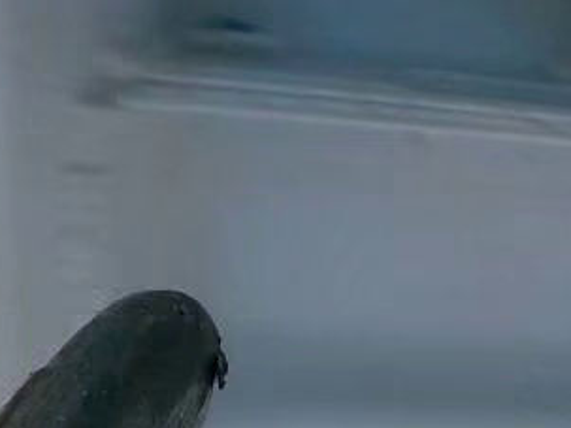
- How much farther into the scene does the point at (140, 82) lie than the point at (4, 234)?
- It's 10.1 cm farther away.
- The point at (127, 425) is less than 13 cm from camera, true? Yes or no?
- Yes
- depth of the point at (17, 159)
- I'd estimate 29.1 cm.
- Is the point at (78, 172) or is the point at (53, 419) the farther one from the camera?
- Probably the point at (78, 172).
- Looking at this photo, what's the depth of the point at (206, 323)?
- Its depth is about 10.1 cm.
